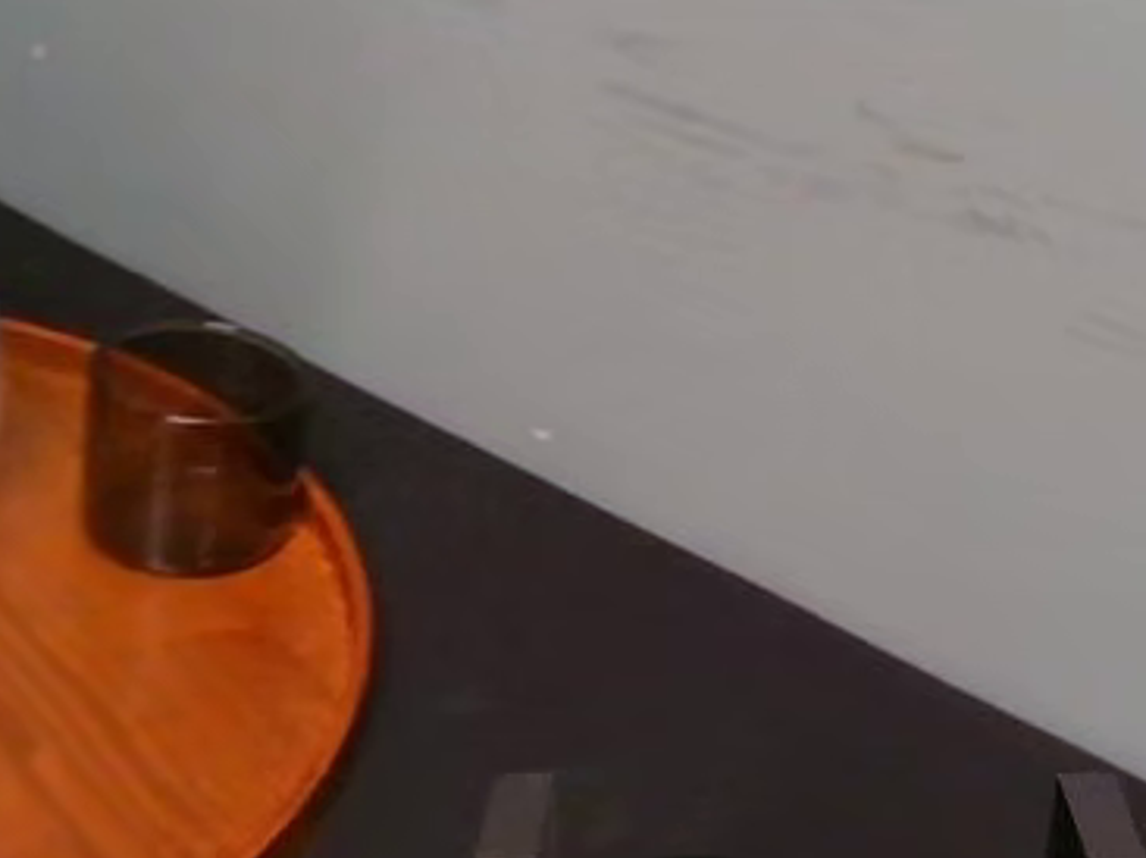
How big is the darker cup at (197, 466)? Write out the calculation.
Actual size ≈ 8.3 cm
Endpoints: (197, 324), (197, 574)
Apparent size = 574 − 324 = 250 px
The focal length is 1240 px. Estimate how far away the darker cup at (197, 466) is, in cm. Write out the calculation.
Depth = focal length × actual size / apparent size = 1240 × 8.3 / 250 = 41.2 cm
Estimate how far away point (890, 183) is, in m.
0.432
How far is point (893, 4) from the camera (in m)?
0.412
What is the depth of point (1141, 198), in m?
0.403
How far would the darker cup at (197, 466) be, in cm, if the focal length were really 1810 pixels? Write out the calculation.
Depth = focal length × actual size / apparent size = 1810 × 8.3 / 250 = 60.1 cm
